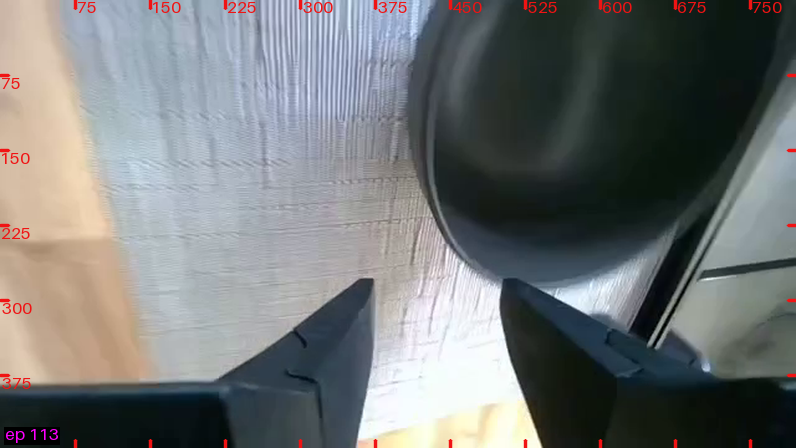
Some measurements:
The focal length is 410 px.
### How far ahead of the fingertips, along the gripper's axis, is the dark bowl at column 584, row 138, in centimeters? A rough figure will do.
~9 centimetres

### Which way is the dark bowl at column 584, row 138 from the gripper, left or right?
right

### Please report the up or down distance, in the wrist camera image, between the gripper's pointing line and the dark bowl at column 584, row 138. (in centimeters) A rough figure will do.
up: 3 centimetres

